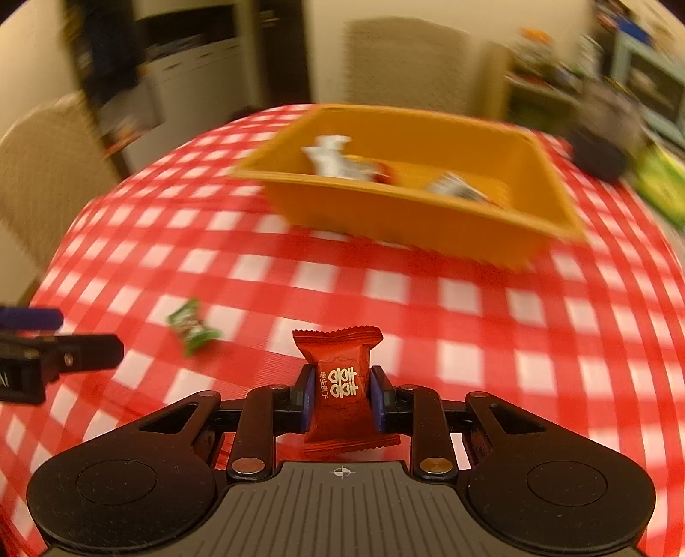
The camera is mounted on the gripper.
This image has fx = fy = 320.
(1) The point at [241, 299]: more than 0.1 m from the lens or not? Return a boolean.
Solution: true
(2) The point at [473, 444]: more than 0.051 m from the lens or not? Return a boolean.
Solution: true
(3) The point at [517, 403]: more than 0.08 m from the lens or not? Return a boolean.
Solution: true
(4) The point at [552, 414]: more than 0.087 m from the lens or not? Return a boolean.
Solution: true
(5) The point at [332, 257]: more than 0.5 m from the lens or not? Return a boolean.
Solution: false
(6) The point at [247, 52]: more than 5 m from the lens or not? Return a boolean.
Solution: false
